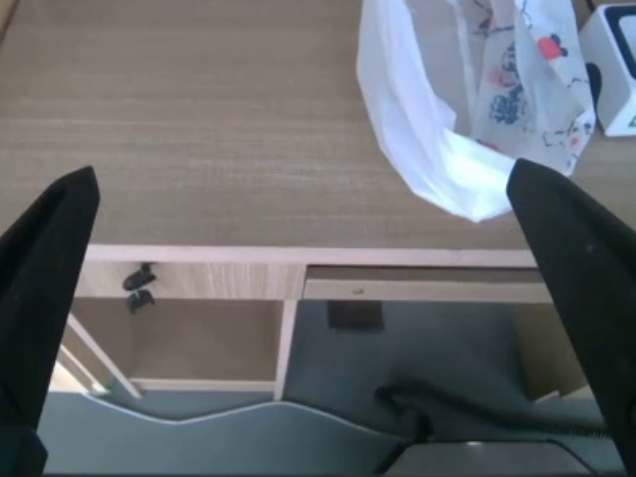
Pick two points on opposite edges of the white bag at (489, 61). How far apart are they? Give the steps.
Actual size: about 18.6 cm
Endpoints: (357, 61), (583, 61)
Size in pixels = 583 - 357 = 226 px
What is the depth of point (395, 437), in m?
1.005
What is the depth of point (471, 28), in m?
0.550
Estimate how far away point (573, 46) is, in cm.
45.2
